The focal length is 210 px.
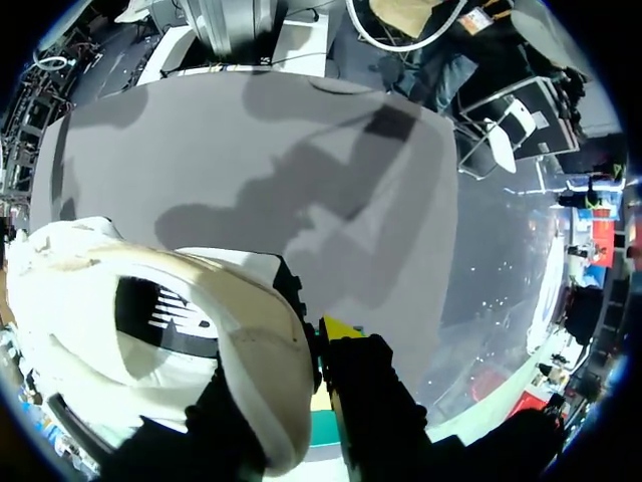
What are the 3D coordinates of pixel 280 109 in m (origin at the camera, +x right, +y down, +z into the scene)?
(-0.077, -0.295, 0.412)

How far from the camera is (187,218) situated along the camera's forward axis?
0.396 m

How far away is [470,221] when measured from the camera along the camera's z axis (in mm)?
1466

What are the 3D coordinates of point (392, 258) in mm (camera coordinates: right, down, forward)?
(189, 43, 488)

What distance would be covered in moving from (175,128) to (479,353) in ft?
10.238

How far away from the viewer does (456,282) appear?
1.472 meters

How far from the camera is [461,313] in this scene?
59.97 inches

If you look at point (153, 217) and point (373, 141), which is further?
point (373, 141)

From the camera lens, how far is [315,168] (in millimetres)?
437

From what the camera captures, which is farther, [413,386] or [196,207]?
[413,386]

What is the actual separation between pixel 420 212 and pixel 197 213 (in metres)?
0.531

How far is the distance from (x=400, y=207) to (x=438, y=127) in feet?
1.012

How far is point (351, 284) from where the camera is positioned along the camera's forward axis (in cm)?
47.2

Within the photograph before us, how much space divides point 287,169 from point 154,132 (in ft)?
1.175

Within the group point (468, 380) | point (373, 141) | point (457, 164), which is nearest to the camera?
point (373, 141)

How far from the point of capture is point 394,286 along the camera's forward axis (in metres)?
0.495

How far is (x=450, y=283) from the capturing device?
145.7 centimetres

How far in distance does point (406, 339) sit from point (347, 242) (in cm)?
34.3

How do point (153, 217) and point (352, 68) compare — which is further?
point (352, 68)

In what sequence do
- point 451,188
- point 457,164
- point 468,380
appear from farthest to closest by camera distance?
point 468,380 → point 457,164 → point 451,188

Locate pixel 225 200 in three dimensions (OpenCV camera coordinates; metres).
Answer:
(-0.185, -0.083, 0.409)

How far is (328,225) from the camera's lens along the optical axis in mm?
452

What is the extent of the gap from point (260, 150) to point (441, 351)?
6.899 ft
